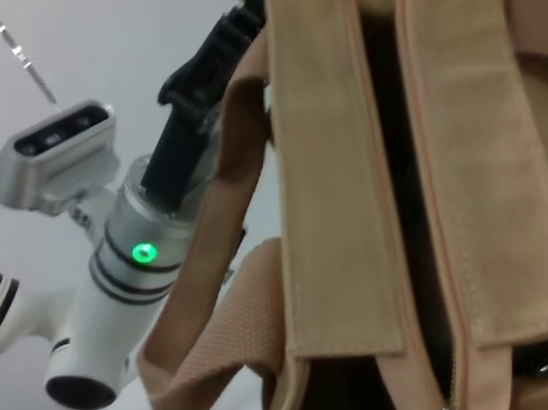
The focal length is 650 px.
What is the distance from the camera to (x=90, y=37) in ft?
2.690

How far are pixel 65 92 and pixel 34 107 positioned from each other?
4.0 centimetres

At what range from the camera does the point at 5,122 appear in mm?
787

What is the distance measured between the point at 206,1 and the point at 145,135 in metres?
0.195

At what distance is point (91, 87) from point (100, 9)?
0.097 meters

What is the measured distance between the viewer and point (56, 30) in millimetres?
807

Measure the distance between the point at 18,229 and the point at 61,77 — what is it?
189 mm

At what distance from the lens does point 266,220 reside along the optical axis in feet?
2.970

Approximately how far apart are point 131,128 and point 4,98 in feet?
0.477

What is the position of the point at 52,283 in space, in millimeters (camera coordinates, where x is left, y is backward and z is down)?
(265, -805, 95)

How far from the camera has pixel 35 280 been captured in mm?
797

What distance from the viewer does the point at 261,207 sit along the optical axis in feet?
2.968

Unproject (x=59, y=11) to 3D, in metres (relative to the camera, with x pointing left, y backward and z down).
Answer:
(0.257, -0.807, -0.233)

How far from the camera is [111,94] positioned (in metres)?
0.828

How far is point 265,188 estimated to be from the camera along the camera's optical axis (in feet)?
2.985

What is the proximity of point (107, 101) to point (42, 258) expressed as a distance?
206 millimetres

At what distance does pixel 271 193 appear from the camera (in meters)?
0.911

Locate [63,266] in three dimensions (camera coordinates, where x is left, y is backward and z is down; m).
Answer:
(0.253, -0.809, 0.074)
